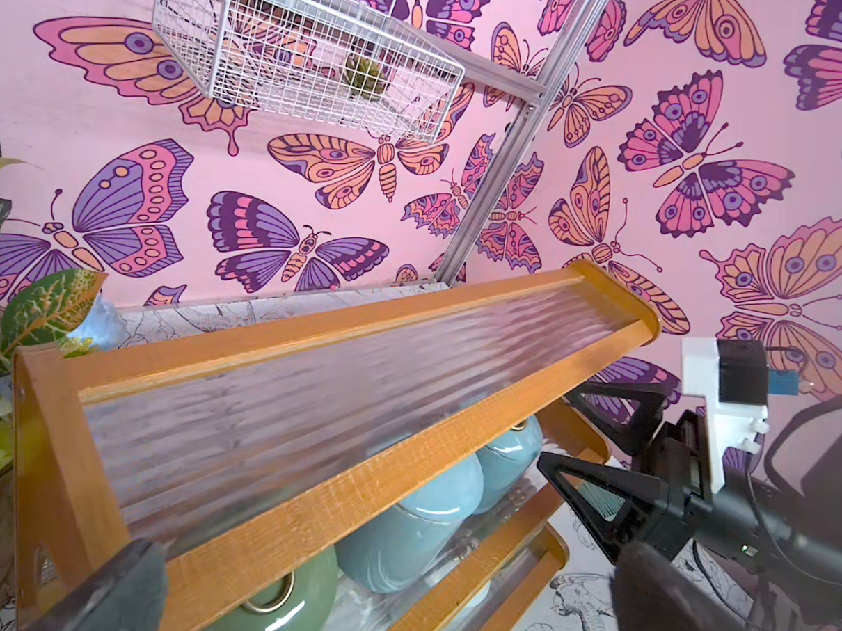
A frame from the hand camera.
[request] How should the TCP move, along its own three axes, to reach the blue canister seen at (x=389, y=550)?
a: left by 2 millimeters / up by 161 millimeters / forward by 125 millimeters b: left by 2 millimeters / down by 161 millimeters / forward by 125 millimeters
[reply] b
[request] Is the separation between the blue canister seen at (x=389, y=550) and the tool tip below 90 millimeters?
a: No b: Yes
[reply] a
